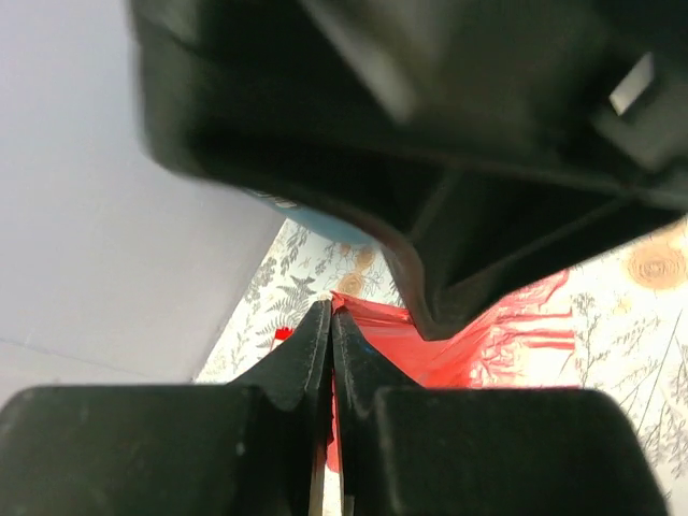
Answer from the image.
### In terms of distance to the camera, which is greater: pixel (x=99, y=300) or pixel (x=378, y=206)?
As for pixel (x=99, y=300) and pixel (x=378, y=206), the farther away is pixel (x=99, y=300).

### The bag at (x=505, y=344) vs pixel (x=361, y=243): is the first one nearer the camera?
yes

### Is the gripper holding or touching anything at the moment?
It appears to be pinching the edge of a thin, crinkled red material at its fingertips.

### Between the bag at (x=505, y=344) and pixel (x=684, y=345), what's the distance in cm?
As the crow flies, the bag at (x=505, y=344) to pixel (x=684, y=345) is 13.4 centimeters.

### In this photo, does pixel (x=507, y=212) lie less than 4.1 centimeters from the point the shot was taken from?
no

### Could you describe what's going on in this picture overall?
Two dark gripper fingers reach up from the bottom of the view toward a crinkled red sheet or bag lying on a white surface with a leafy print and tan round shapes. A big, blurry black object fills much of the top, with a bit of something light blue behind it. A plain grey surface takes up the left side.

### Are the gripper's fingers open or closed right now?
Closed, or very nearly so.

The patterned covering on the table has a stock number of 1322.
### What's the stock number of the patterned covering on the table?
Its stock number is 1322.

